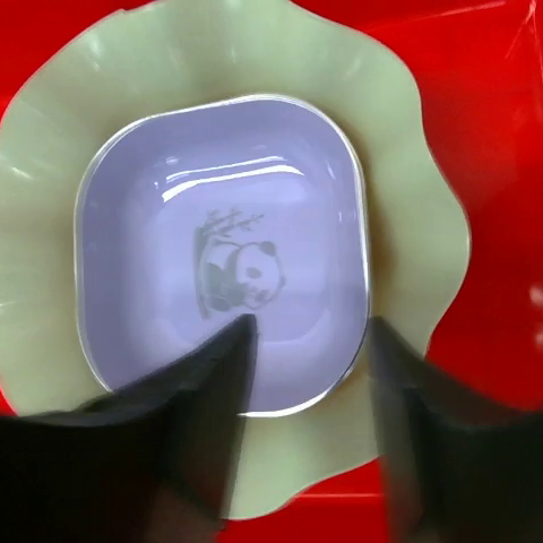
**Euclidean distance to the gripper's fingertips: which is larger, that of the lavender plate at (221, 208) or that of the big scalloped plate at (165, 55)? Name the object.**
the big scalloped plate

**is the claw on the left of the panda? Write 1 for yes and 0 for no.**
0

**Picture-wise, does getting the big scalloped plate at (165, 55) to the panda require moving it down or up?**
down

